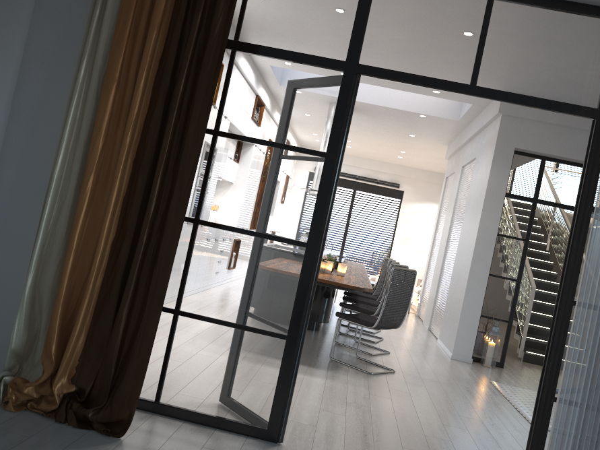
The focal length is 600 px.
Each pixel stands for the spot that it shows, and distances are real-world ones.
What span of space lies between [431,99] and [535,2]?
20.5 feet

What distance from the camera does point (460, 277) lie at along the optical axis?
7786 mm

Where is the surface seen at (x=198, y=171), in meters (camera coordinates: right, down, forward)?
(-0.58, -0.30, 3.39)

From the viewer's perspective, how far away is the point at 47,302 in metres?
3.14

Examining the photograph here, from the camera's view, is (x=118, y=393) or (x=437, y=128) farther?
(x=437, y=128)

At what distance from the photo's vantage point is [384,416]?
4.26 m

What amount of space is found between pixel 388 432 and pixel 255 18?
2.72 metres

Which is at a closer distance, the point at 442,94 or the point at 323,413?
the point at 323,413

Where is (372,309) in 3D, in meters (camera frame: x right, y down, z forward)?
(0.82, 0.96, 6.80)

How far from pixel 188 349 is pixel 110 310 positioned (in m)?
0.53

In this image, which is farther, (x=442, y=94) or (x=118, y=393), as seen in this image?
(x=442, y=94)

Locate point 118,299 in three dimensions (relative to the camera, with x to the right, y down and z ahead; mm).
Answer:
(-927, 379, 3066)

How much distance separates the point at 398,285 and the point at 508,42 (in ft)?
9.43

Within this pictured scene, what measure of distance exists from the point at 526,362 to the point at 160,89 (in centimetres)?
705

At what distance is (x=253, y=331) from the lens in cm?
333

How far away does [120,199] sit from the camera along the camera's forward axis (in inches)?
123

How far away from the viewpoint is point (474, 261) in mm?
7316

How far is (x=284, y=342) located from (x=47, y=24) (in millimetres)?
2174

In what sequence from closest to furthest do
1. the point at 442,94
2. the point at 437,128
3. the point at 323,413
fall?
1. the point at 323,413
2. the point at 442,94
3. the point at 437,128

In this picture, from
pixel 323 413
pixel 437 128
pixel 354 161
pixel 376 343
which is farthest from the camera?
pixel 354 161

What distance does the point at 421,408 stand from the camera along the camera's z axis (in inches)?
185

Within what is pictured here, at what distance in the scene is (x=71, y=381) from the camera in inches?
120

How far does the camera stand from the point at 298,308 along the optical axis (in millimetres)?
3310
